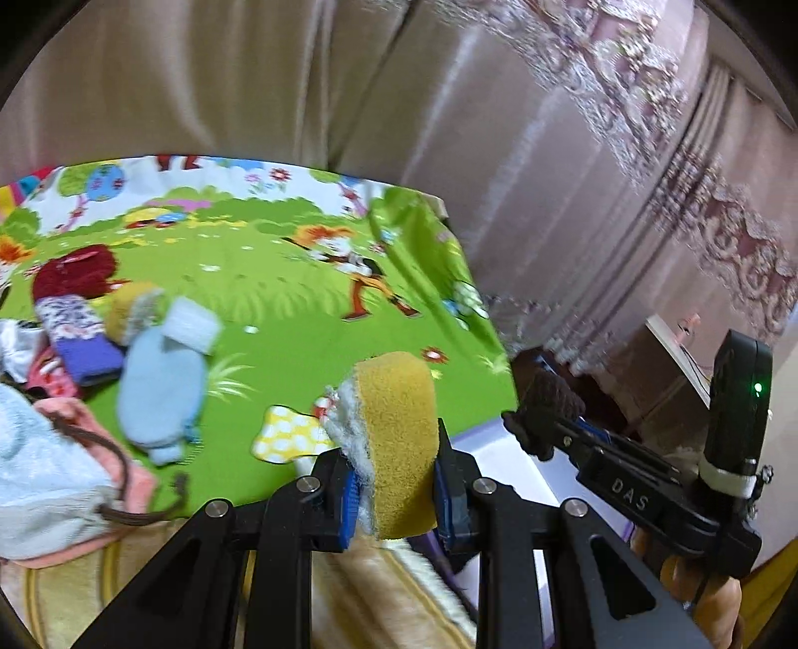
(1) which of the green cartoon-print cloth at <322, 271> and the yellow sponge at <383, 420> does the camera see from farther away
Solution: I'd go with the green cartoon-print cloth.
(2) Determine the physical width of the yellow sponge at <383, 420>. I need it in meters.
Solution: 0.031 m, roughly.
